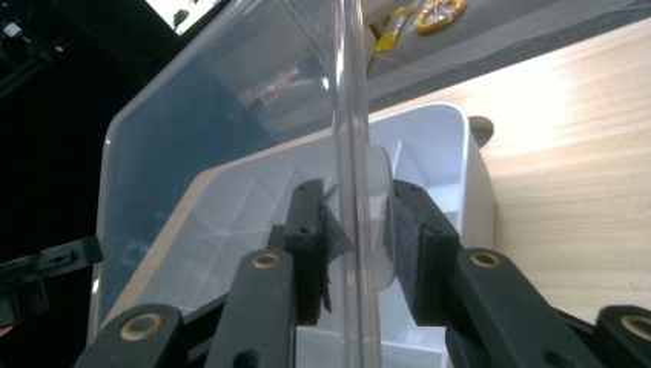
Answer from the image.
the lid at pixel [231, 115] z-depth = 23 cm
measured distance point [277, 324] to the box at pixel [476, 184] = 19 cm
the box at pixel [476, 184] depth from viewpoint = 21 cm
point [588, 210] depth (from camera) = 21 cm
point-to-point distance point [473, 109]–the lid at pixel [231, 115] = 23 cm
